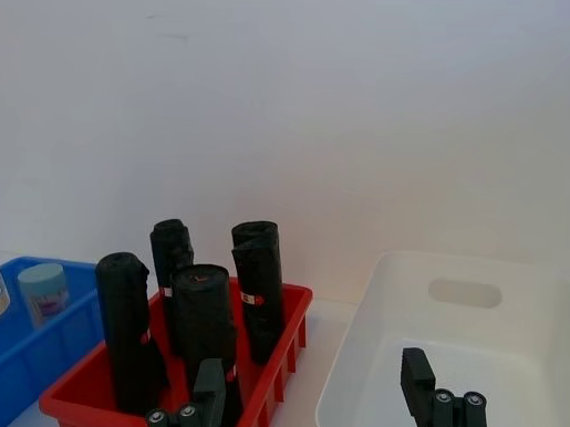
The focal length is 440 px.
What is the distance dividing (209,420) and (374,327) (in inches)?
14.45

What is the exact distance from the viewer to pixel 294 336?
0.465 meters

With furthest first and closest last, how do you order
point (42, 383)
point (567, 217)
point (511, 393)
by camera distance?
point (567, 217) > point (42, 383) > point (511, 393)

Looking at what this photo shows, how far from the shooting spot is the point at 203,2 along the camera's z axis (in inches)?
21.22

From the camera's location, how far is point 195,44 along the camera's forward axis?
1.832 ft

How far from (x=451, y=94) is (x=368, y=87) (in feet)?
0.305

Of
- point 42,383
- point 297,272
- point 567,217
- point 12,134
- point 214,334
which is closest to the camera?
point 214,334

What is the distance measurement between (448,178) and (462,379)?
22.8 centimetres

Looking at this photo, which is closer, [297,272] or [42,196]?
[297,272]

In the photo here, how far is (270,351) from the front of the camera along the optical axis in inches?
18.55

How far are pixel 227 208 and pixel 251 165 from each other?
0.250ft

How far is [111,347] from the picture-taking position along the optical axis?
386mm

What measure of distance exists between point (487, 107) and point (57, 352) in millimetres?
538

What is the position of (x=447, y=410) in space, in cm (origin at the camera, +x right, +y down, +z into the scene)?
(5.1, 6.1, 13.0)

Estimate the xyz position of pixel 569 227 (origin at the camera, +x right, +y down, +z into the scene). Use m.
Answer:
(0.328, 0.016, 0.486)

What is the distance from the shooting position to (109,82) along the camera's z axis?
61.4 cm

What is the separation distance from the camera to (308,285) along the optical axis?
62.6 cm

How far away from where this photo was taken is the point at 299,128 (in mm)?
551

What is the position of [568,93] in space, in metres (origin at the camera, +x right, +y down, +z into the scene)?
(0.296, -0.126, 0.445)

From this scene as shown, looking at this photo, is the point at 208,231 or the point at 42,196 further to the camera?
the point at 42,196

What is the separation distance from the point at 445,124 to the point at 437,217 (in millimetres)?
113

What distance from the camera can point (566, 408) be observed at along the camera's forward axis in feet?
1.202

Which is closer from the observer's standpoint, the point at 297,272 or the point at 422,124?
the point at 422,124
